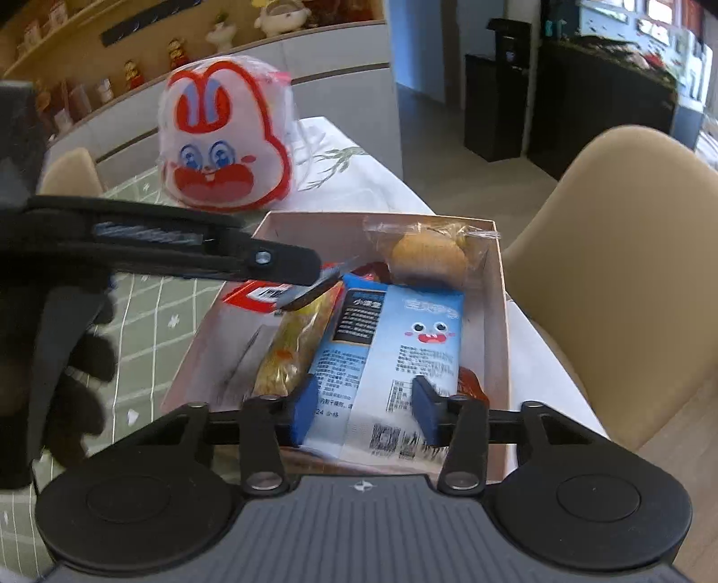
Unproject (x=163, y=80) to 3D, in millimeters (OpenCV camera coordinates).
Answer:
(-753, -840, 886)

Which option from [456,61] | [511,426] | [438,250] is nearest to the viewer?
[511,426]

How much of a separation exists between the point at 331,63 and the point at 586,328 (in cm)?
124.7

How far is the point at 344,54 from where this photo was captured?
1.046m

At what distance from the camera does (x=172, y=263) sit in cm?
10.7

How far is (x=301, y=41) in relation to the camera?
3.155ft

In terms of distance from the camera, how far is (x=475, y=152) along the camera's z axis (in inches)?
81.85

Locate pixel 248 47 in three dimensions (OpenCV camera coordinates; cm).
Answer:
(-42.8, -95.8, 92.6)

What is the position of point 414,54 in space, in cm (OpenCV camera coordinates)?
(50.1, -242.3, 256.7)

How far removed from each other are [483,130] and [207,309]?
2.194 m

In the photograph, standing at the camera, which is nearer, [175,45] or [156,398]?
[156,398]

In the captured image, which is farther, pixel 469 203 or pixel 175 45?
pixel 469 203

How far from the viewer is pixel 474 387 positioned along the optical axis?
209 millimetres

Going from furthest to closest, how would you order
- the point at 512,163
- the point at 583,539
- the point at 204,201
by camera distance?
the point at 512,163 → the point at 204,201 → the point at 583,539

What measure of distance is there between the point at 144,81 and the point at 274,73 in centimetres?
131.9

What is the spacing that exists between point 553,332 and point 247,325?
1.765 feet

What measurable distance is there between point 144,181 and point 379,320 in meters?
0.588

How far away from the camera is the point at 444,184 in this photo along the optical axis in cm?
183.8

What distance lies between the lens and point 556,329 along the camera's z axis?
541mm

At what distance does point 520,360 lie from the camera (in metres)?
0.236

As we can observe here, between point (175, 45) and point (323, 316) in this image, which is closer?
point (323, 316)

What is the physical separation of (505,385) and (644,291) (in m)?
0.386

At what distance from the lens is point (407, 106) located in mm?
2802
